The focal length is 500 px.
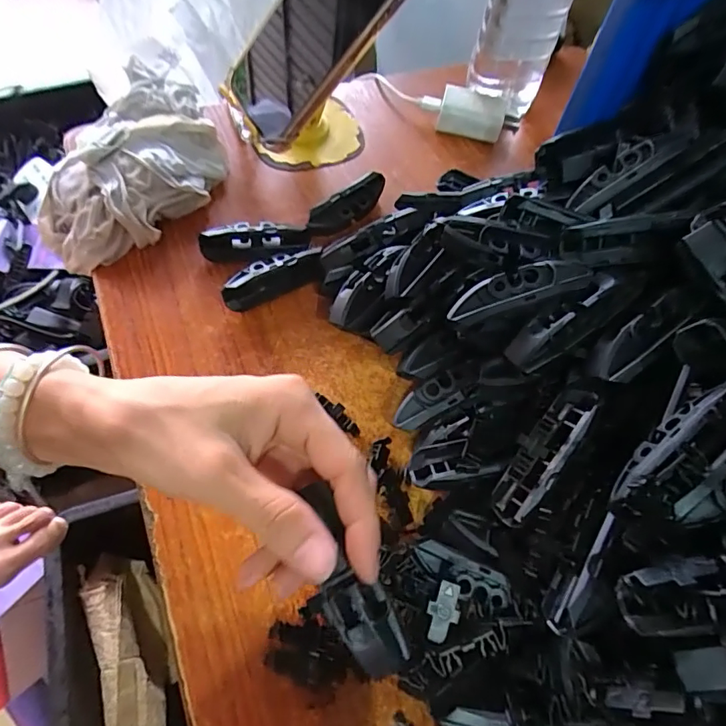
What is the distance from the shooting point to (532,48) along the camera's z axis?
40.7 centimetres

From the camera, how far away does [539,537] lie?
0.23 meters

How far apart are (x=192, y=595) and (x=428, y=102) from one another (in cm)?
40.7

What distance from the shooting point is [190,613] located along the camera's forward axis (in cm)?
23.6

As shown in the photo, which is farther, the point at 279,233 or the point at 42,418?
the point at 279,233

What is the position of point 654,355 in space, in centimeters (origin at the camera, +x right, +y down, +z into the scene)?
(13.4, -0.3, 23.3)

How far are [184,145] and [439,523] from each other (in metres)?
0.31

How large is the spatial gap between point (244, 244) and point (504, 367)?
0.637 feet

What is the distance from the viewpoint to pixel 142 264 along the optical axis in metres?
0.33

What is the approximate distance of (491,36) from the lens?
1.318ft

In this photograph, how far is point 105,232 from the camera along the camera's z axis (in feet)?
1.06

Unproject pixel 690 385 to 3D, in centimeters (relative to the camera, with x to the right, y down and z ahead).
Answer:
(14.3, 1.0, 22.0)

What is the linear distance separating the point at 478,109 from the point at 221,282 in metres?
0.26

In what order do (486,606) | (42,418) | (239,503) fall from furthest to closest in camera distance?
1. (486,606)
2. (42,418)
3. (239,503)

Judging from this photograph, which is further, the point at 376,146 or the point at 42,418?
the point at 376,146

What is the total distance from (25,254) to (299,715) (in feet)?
2.45

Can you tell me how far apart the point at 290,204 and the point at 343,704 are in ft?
1.02

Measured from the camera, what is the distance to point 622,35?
28.3cm

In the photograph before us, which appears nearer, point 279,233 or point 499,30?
point 279,233

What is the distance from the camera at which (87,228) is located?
0.32 metres

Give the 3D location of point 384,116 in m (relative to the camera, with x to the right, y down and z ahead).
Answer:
(0.019, -0.214, 0.437)

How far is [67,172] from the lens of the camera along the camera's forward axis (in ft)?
1.12

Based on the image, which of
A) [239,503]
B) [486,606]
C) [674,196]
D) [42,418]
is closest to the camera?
[239,503]
